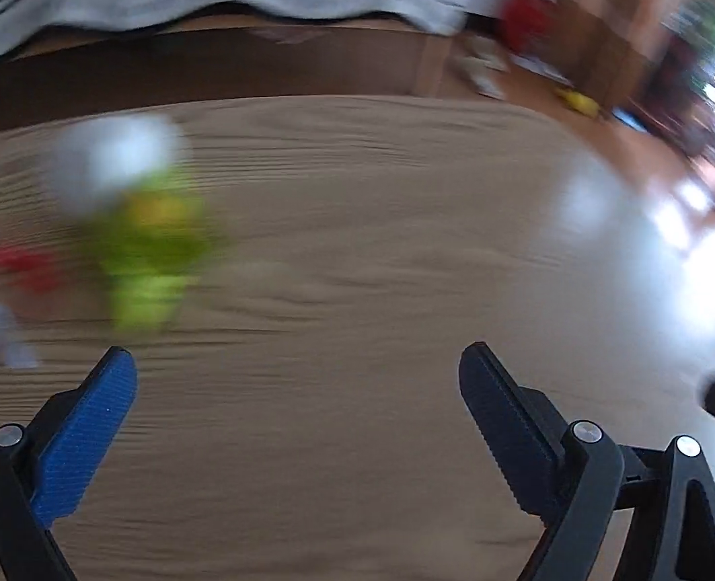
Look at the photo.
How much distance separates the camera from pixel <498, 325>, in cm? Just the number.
26.8
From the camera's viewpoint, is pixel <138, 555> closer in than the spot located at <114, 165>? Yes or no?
Yes.
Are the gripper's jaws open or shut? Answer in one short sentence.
The gripper's jaws are open.
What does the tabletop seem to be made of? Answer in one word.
Wood
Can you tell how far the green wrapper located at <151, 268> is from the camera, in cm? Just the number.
18.9
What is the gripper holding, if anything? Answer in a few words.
Nothing at all
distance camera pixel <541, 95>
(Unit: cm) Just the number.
157.4
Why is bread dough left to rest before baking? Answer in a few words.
So that it can rise
